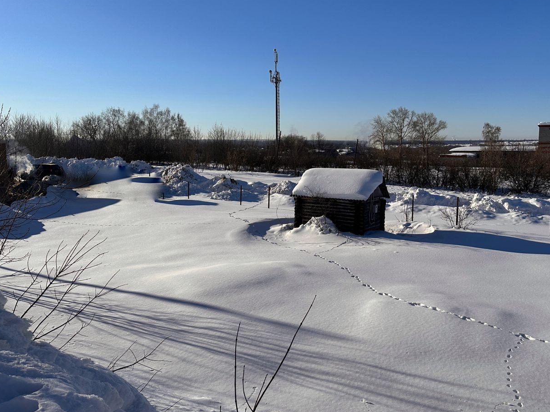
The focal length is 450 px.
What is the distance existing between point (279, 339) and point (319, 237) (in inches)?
324

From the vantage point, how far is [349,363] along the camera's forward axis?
254 inches

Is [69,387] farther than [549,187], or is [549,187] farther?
[549,187]

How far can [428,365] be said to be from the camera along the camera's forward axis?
6399 millimetres

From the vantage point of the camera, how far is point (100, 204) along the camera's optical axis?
85.8 ft

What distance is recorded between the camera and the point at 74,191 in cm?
3002

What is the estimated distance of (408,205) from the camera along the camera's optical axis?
79.1ft

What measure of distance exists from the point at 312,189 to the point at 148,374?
1084 cm

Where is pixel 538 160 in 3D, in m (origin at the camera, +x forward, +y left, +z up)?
(31.37, -18.97, 3.24)

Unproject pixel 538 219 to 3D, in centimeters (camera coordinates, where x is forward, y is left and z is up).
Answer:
(1995, -1205, -60)

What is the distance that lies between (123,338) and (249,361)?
90.1 inches

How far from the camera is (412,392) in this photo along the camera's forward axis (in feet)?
18.8

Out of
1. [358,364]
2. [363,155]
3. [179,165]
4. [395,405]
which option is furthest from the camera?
[363,155]

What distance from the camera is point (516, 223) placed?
19.5 meters

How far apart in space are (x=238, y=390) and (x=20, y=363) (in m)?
3.54

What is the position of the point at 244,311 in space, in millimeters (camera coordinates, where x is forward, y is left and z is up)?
(8476, 567, -1985)

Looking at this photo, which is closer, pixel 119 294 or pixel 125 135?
pixel 119 294

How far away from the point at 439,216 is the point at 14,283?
1787 cm

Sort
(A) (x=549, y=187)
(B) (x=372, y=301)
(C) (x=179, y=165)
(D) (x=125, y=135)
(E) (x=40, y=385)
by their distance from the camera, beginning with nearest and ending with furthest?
(E) (x=40, y=385)
(B) (x=372, y=301)
(A) (x=549, y=187)
(C) (x=179, y=165)
(D) (x=125, y=135)

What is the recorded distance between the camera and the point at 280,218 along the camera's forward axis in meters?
19.6

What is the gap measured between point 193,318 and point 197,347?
3.91ft

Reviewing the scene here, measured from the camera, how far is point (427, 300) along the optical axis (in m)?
8.74

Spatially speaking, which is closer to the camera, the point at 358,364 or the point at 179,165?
the point at 358,364
